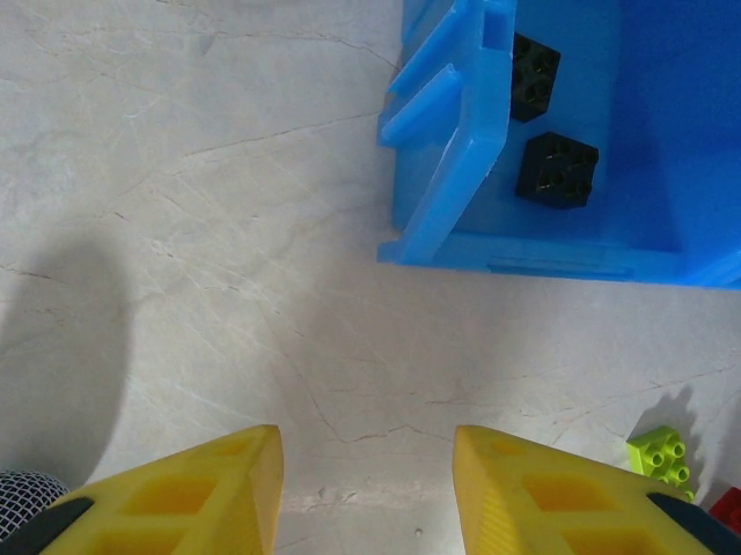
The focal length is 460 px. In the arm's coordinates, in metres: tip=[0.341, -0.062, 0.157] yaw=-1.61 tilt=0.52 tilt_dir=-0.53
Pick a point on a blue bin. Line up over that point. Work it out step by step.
Blue bin: at (646, 91)
Going straight down, the gripper lands at: (293, 351)
Error right in the image ≈ 0.181 m
Error up in the image ≈ 0.133 m
Image right, in the arm's axes = (cos(yaw), sin(yaw)) = (cos(-1.61), sin(-1.61)) = (-0.039, -0.999)
Image up, in the arm's axes = (-sin(yaw), cos(yaw)) = (0.999, -0.039)
Move = error right * image right + error up * image up = 0.181 * (-0.039, -0.999) + 0.133 * (0.999, -0.039) = (0.126, -0.186) m
Goal = tip + move = (0.341, -0.062) + (0.126, -0.186) = (0.467, -0.248) m
Length of the move = sqrt(0.126^2 + (-0.186)^2) = 0.225 m
Lined up before the move (within 0.02 m)? 0.225 >= 0.02, so no
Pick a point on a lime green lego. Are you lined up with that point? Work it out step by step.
Lime green lego: at (657, 451)
Going straight down, the gripper lands at: (293, 351)
Error right in the image ≈ 0.212 m
Error up in the image ≈ -0.068 m
Image right, in the arm's axes = (cos(yaw), sin(yaw)) = (cos(-1.61), sin(-1.61)) = (-0.039, -0.999)
Image up, in the arm's axes = (-sin(yaw), cos(yaw)) = (0.999, -0.039)
Move = error right * image right + error up * image up = 0.212 * (-0.039, -0.999) + (-0.068) * (0.999, -0.039) = (-0.076, -0.209) m
Goal = tip + move = (0.341, -0.062) + (-0.076, -0.209) = (0.265, -0.271) m
Length of the move = sqrt((-0.076)^2 + (-0.209)^2) = 0.222 m
Lined up (within 0.02 m)? 0.222 >= 0.02, so no
